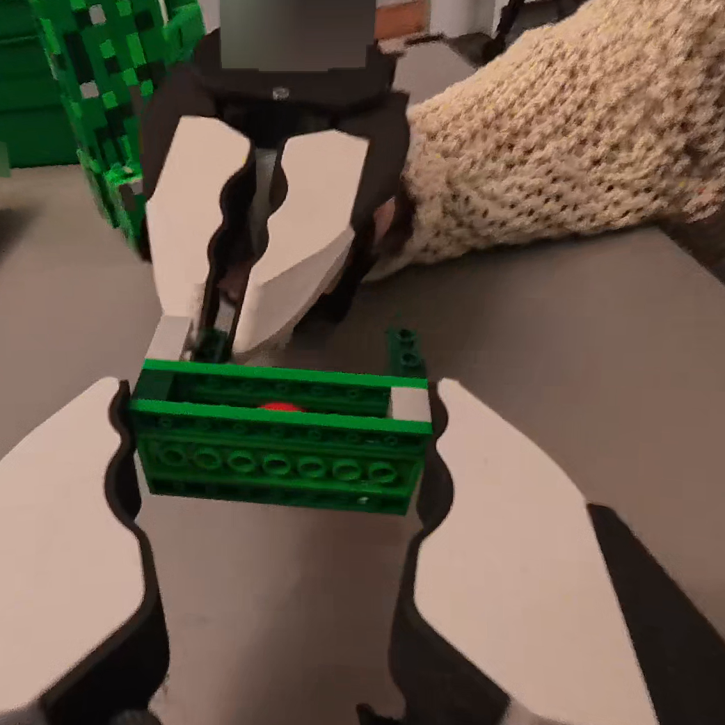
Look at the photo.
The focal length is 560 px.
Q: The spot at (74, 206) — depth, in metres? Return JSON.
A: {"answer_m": 0.432}
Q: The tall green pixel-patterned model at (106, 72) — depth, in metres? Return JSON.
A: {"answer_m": 0.323}
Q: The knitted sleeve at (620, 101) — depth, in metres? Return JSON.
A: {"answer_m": 0.319}
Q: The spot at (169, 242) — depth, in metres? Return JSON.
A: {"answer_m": 0.162}
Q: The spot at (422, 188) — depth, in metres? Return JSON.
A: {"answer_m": 0.298}
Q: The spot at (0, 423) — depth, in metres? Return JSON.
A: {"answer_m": 0.242}
